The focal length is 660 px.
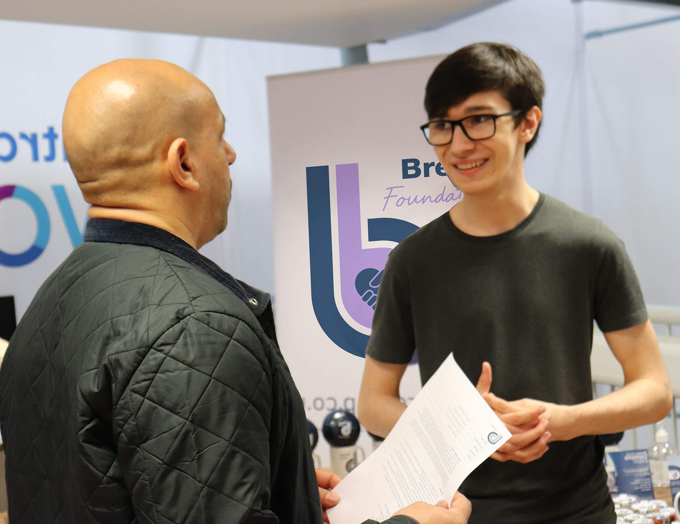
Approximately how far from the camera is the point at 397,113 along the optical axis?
5.34 ft

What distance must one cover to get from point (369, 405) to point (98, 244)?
31.5 inches

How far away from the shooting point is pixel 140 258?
820 millimetres

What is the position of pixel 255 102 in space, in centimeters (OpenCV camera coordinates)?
(-56, -106, 439)

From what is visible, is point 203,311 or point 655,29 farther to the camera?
point 655,29

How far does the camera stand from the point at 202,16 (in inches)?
98.4

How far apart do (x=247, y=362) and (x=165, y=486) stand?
0.16 m

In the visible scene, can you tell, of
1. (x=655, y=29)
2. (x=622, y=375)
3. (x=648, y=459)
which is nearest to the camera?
(x=648, y=459)

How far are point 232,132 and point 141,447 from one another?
387 centimetres

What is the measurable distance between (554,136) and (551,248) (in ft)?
14.0

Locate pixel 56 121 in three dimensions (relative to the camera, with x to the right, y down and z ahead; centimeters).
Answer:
(-169, -84, 396)

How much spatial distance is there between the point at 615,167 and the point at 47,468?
518cm

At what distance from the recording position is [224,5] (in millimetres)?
2328

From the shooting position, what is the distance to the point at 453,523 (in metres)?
0.94

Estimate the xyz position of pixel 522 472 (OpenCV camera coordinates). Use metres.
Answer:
(0.37, 0.42, 1.33)

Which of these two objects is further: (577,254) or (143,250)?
(577,254)

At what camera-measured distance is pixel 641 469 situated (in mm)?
1985

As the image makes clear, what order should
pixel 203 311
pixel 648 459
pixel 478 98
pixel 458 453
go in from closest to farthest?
pixel 203 311, pixel 458 453, pixel 478 98, pixel 648 459

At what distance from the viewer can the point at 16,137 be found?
387 centimetres

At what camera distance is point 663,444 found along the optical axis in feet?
7.11

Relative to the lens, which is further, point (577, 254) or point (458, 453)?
point (577, 254)

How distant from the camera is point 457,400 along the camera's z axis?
1.13m

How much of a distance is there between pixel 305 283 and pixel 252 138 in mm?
2997
